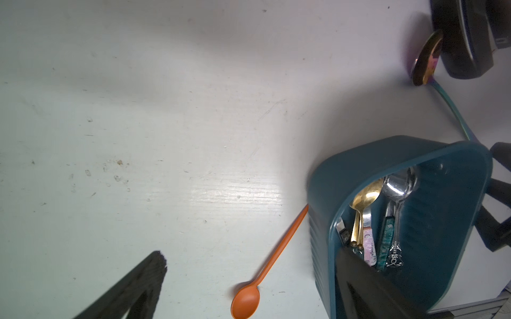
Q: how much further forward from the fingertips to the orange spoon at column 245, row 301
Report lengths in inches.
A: About 2.9 in
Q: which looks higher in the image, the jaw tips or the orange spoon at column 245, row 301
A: The jaw tips
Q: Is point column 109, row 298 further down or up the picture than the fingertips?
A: Down
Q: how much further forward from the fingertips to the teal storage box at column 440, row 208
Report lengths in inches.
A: About 4.4 in
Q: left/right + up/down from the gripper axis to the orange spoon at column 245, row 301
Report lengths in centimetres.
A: Left by 1.1 cm, then down by 19.0 cm
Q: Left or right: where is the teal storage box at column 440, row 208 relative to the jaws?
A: Right
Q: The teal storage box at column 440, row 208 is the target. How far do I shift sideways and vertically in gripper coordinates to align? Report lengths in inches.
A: Right by 9.3 in, then down by 2.7 in
